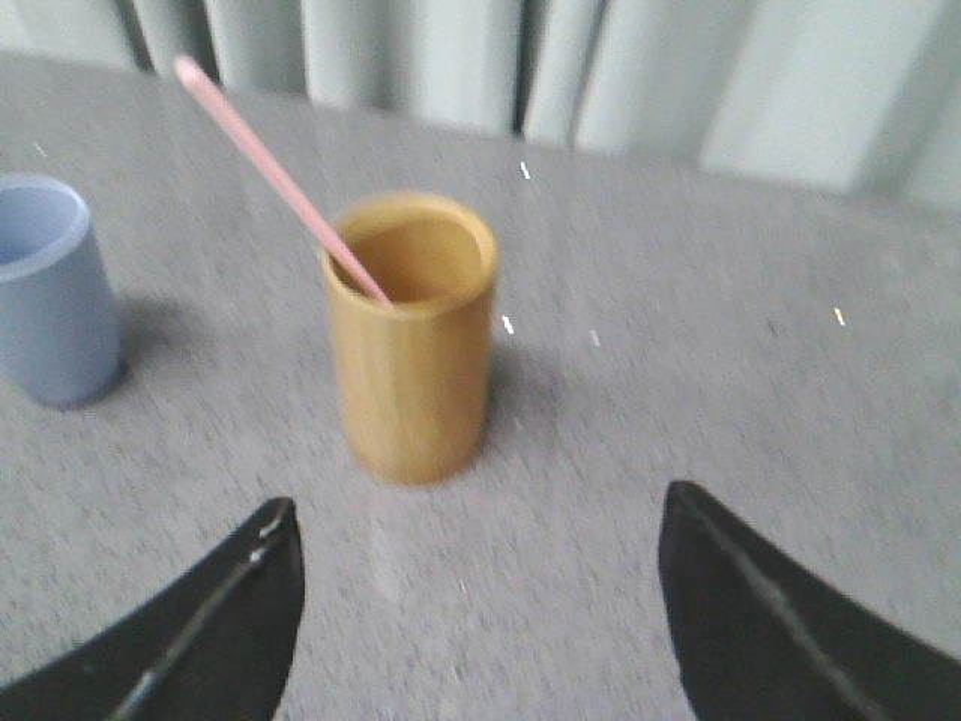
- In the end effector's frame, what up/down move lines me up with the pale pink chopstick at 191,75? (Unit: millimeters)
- Up 67 mm
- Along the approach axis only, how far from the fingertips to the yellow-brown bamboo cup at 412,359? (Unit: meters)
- 0.20 m
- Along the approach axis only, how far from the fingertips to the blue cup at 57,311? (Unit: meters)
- 0.25 m
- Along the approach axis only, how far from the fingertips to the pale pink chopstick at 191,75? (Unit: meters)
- 0.18 m
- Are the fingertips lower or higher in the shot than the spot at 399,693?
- Higher
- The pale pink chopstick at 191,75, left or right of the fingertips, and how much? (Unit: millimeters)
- Left 104 mm
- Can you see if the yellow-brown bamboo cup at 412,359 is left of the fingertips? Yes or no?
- Yes
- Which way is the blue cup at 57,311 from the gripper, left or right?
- Left
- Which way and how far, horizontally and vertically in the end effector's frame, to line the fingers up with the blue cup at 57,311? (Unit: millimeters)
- Left 209 mm / down 42 mm
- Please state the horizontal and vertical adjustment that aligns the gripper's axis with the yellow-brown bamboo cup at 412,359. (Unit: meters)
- Left 0.03 m / down 0.05 m
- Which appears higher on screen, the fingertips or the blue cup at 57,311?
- The blue cup at 57,311
